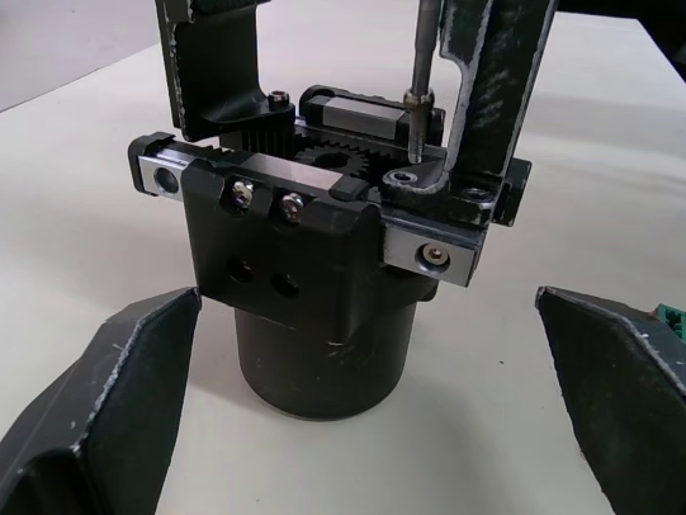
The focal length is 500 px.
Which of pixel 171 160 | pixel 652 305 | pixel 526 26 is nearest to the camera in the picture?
pixel 526 26

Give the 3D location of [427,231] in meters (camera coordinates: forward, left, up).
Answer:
(0.086, -0.014, 0.004)

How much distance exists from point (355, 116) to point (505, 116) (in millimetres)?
44

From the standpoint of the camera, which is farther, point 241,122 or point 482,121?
point 241,122

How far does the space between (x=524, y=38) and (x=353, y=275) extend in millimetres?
45

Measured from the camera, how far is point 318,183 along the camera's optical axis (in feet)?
0.29

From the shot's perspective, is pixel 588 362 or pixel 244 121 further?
pixel 244 121

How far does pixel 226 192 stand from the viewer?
0.290 feet

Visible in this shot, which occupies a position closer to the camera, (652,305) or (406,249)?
(406,249)

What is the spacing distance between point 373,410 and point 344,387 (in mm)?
15

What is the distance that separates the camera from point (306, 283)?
0.09 m

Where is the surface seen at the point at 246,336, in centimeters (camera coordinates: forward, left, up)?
(12.1, 2.4, -1.9)

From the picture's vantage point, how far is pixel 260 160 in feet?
0.31

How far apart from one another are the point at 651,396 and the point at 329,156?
75 mm

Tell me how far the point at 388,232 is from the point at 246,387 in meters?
0.07

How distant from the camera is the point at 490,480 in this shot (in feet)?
0.37

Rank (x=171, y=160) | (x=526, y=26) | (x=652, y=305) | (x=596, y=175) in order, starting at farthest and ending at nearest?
(x=596, y=175), (x=652, y=305), (x=171, y=160), (x=526, y=26)

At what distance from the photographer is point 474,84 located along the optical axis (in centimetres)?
7.9

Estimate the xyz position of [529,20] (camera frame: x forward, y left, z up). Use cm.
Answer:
(7.4, -2.7, 3.4)

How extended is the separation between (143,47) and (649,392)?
0.42 m

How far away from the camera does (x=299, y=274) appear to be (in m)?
0.09

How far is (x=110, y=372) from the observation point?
6.3 cm

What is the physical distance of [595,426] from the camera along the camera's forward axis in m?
0.08
